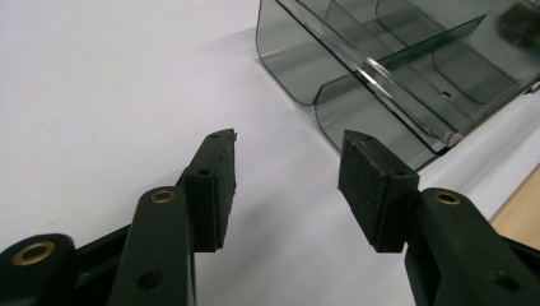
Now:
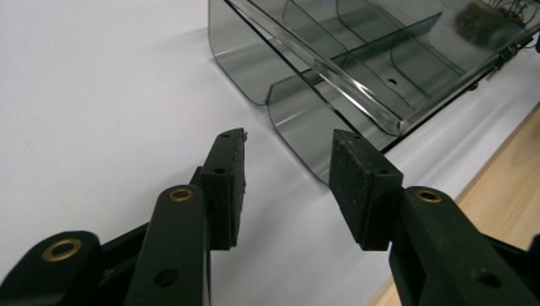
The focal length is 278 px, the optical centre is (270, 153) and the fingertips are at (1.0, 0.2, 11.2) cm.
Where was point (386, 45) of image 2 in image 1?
[428, 48]
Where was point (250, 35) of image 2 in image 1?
[300, 34]
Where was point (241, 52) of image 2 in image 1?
[288, 53]
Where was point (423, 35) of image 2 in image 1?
[465, 37]
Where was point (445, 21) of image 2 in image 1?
[487, 23]
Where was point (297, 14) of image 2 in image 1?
[340, 15]
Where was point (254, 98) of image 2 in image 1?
[300, 99]
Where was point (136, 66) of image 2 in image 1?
[186, 66]
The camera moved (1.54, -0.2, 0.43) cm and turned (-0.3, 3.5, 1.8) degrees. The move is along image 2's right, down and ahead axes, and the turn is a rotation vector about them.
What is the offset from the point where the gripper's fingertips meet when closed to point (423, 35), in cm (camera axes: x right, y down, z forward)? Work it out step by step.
Match in image 1: (465, 37)
Lens distortion: small
With the camera's turn undone = (465, 37) rotated by (0.3, -3.5, -1.8) degrees = (438, 34)
Parallax in x = 438 - 423 = 15 px
Pixels from centre = 438 - 270 = 168 px
Depth = (focal length · move right - pixels from centre · move ahead) / parallax = (278 · 1.54 - 168 · 0.43) / 15 = (428.12 - 72.24) / 15 = 355.88 / 15 = 23.7 cm
Right of the camera ≈ 13.2 cm
Down from the camera ≈ -10.2 cm
Offset = (right, down, depth) - fingertips = (13.2, -10.2, 23.7) - (1.0, 0.2, 11.2) = (12.2, -10.4, 12.5) cm
Between the fingers? no
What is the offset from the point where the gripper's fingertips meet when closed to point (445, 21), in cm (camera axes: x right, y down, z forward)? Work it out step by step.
Match in image 1: (487, 23)
Lens distortion: small, but there's too little parallax to triangulate reliably
Depth ≈ 22.6 cm
Right of the camera ≈ 14.4 cm
Down from the camera ≈ -10.9 cm
Offset = (right, down, depth) - fingertips = (14.4, -10.9, 22.6) - (1.0, 0.2, 11.2) = (13.4, -11.1, 11.4) cm
Between the fingers? no
